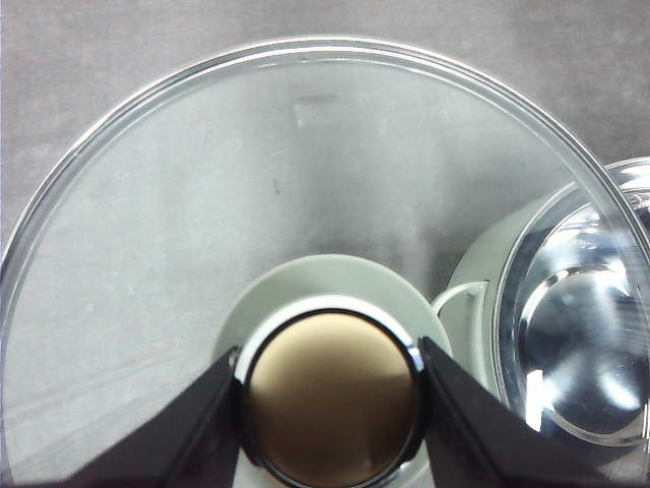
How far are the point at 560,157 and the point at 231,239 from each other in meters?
0.306

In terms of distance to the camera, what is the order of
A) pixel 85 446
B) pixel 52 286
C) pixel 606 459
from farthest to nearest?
pixel 52 286
pixel 85 446
pixel 606 459

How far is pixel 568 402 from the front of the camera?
1.192 feet

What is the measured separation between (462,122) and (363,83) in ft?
0.344

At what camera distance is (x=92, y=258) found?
0.411 meters

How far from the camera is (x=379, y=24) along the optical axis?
47.2cm

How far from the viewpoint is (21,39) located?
461mm

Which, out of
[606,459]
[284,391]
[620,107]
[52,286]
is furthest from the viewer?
[620,107]

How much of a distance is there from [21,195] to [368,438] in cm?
44.5

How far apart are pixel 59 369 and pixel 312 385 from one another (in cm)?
37.4

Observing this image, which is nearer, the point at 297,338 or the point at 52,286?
the point at 297,338

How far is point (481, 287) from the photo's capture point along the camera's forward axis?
28.2cm

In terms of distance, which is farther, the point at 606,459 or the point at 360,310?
the point at 606,459

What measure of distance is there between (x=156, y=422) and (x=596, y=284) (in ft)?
1.235

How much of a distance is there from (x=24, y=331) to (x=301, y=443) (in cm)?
39.4

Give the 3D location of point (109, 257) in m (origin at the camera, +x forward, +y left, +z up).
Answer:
(0.412, 0.203, -0.013)

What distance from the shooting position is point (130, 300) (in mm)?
403

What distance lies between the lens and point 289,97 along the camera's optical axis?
45.7 cm

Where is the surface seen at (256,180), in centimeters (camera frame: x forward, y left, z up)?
(43.2, 7.6, 5.9)

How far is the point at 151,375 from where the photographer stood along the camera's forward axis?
38.9 cm

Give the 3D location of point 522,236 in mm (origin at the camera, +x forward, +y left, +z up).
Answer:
(302, -120, 5)

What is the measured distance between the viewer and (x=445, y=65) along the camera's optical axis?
171 millimetres

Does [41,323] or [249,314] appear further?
[41,323]
